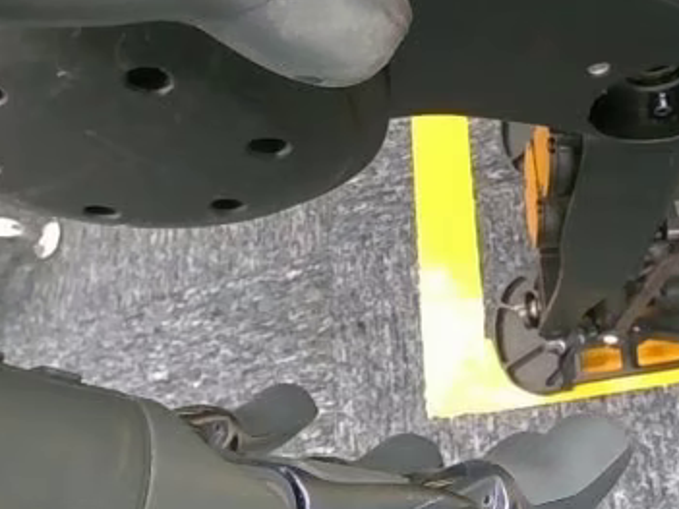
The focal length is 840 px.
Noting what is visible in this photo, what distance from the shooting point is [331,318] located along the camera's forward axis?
946 millimetres

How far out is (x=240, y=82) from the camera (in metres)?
0.18

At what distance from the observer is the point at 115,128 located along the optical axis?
0.19 meters

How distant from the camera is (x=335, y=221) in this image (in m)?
0.98

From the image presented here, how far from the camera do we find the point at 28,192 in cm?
22.2

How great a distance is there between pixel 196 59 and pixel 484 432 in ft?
2.23

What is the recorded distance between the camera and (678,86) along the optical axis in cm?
30.7

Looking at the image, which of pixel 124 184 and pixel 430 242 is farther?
pixel 430 242

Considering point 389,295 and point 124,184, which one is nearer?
point 124,184

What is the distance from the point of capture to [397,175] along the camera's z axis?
0.94 m

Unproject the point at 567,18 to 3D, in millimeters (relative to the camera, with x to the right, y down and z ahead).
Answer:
(68, -70, 240)

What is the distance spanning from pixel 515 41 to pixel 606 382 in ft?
1.77

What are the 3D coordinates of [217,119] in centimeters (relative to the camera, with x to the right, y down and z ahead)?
(-2.7, -3.0, 18.7)

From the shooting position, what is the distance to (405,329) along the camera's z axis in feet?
2.88

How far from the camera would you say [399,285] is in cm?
89.9

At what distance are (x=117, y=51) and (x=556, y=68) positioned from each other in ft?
0.51

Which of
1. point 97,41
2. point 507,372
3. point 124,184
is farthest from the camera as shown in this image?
point 507,372

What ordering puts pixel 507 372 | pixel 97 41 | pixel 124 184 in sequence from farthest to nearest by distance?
pixel 507 372, pixel 124 184, pixel 97 41

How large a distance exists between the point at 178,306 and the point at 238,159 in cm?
92.7

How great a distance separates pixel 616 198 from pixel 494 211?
1.490 ft

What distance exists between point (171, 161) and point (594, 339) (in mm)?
574

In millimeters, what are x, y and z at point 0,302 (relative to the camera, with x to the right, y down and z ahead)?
(-537, 76, 1378)
